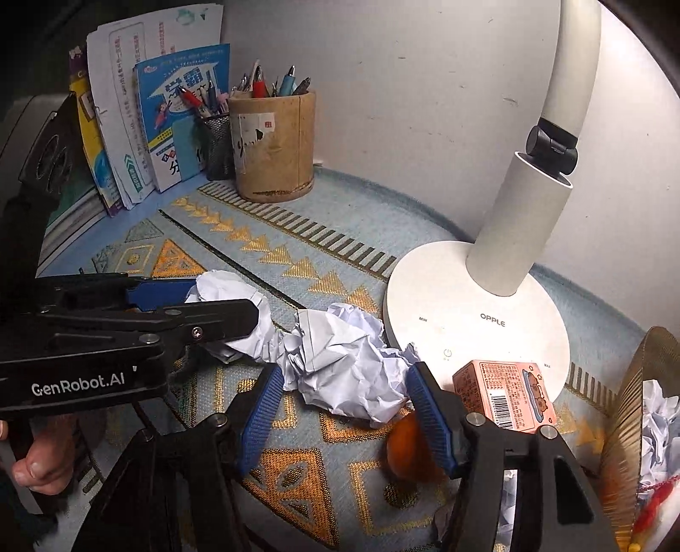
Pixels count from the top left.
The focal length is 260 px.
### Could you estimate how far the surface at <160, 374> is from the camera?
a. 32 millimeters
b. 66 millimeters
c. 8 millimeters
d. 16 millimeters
b. 66 millimeters

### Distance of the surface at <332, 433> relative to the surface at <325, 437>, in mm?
4 millimeters

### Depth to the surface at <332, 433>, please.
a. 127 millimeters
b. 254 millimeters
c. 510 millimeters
a. 127 millimeters

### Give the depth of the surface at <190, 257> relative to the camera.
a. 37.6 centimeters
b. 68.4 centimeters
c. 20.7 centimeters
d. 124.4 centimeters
c. 20.7 centimeters

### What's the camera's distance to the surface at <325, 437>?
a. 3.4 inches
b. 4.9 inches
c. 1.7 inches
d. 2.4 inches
b. 4.9 inches

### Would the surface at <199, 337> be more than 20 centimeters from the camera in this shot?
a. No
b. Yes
a. No

